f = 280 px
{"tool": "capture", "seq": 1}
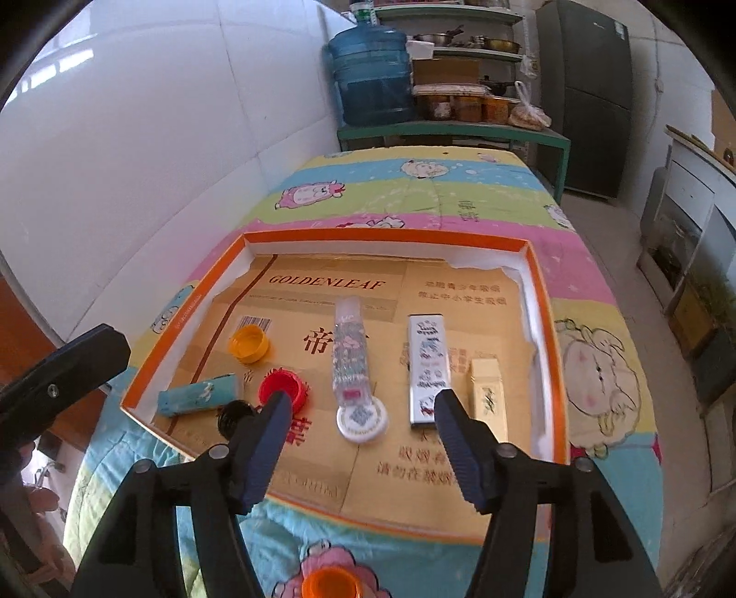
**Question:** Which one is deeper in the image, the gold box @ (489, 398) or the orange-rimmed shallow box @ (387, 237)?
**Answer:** the orange-rimmed shallow box

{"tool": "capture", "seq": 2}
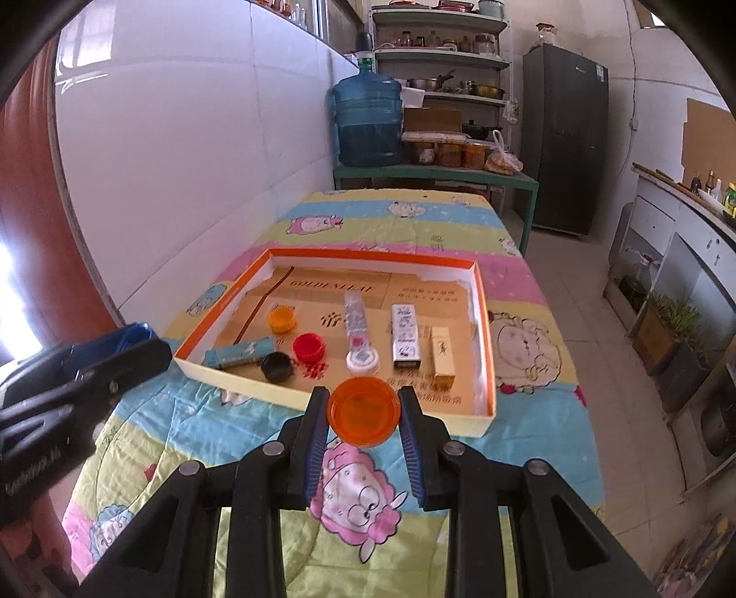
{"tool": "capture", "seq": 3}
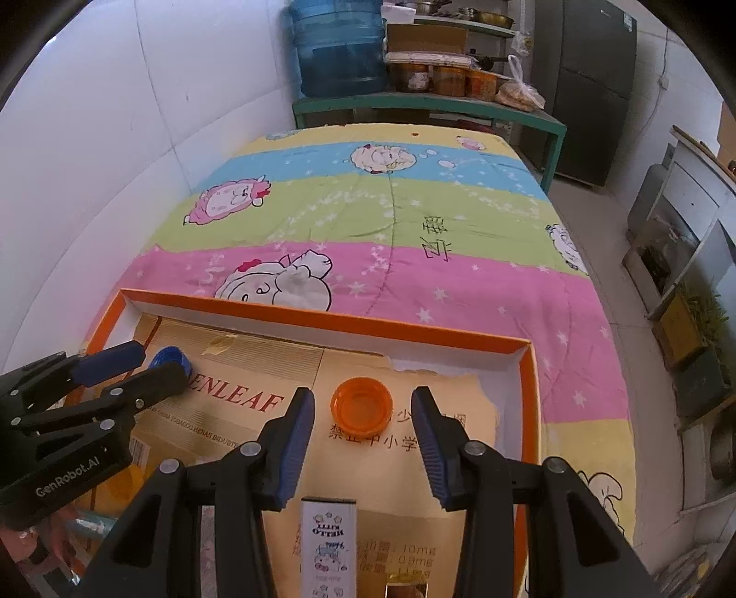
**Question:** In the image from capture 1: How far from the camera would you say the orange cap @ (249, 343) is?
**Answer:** roughly 212 millimeters

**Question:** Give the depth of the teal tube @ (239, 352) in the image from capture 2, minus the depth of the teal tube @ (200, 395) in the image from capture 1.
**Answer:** 91 millimeters

